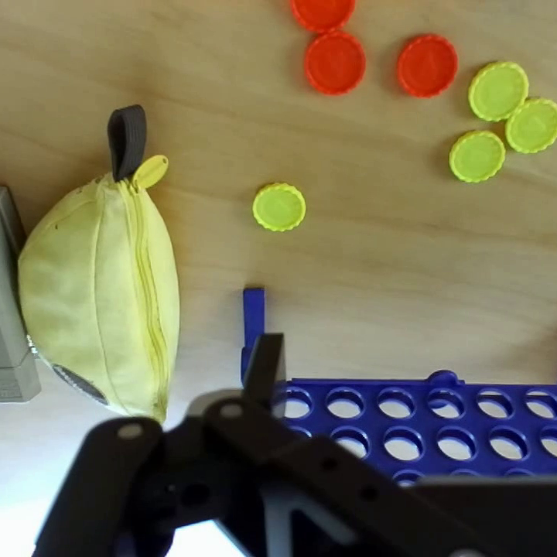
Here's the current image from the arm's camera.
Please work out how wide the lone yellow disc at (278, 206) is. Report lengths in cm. Approximately 3.4 cm.
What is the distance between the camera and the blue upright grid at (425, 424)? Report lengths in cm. 36.9 cm.
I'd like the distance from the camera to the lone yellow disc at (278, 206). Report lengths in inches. It's 13.7 in away.
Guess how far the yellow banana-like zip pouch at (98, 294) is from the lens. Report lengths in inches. 13.1 in from the camera.
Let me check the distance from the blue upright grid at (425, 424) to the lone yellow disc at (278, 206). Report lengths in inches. Around 6.6 in.
